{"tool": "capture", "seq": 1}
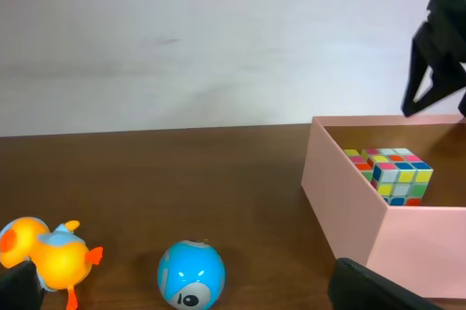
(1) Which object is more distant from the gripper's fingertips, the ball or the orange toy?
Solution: the orange toy
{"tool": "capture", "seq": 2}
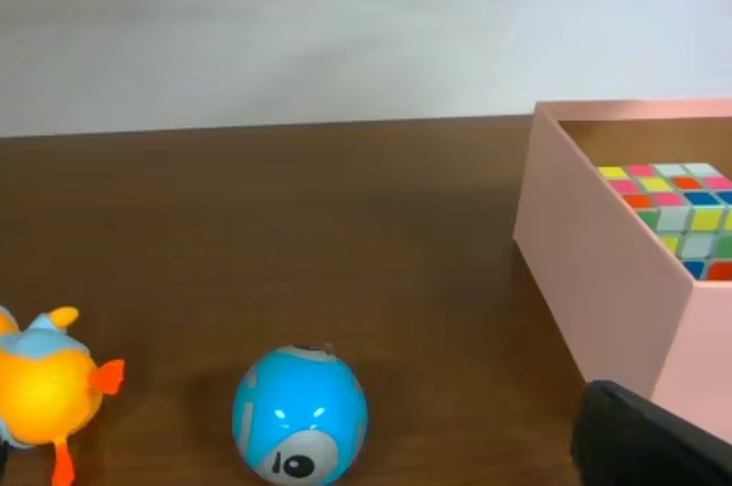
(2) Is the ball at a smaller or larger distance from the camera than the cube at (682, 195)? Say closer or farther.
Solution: closer
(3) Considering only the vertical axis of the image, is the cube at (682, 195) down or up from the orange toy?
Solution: up
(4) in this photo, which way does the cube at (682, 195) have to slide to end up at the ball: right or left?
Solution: left
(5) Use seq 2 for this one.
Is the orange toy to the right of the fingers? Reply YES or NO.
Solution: NO
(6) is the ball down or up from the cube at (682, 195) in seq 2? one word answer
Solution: down
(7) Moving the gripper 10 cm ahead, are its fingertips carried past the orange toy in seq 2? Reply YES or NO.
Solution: NO
